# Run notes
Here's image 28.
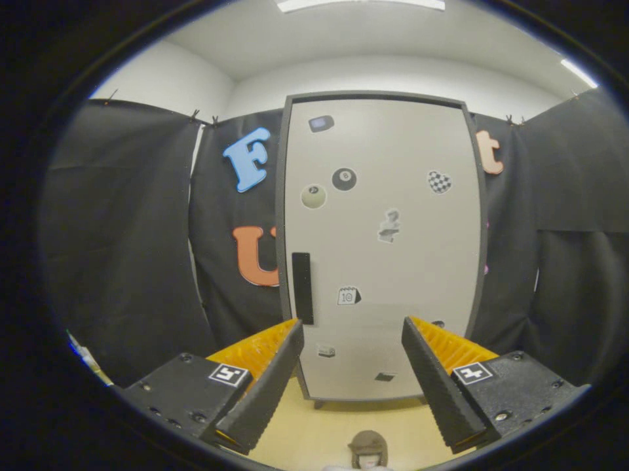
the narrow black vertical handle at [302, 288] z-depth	14 inches
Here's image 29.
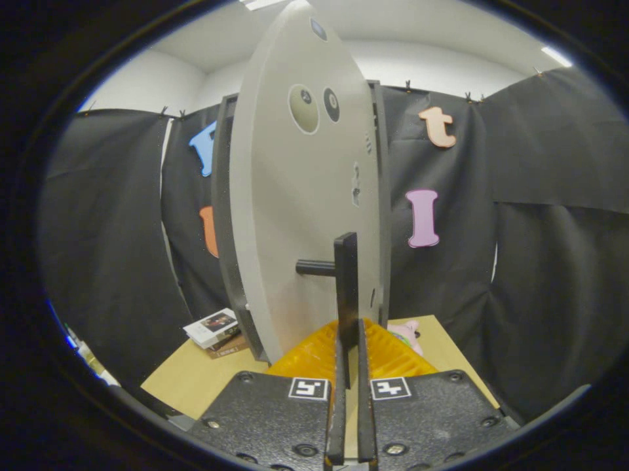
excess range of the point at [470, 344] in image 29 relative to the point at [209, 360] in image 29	4 inches
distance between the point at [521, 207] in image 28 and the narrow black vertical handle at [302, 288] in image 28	46 inches
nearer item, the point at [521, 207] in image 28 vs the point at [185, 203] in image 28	The point at [521, 207] in image 28
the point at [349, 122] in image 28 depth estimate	14 inches
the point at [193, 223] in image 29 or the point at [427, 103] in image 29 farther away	The point at [193, 223] in image 29
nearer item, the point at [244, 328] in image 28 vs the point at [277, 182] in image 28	The point at [277, 182] in image 28
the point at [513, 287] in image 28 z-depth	29 inches
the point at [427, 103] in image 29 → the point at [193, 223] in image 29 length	19 inches
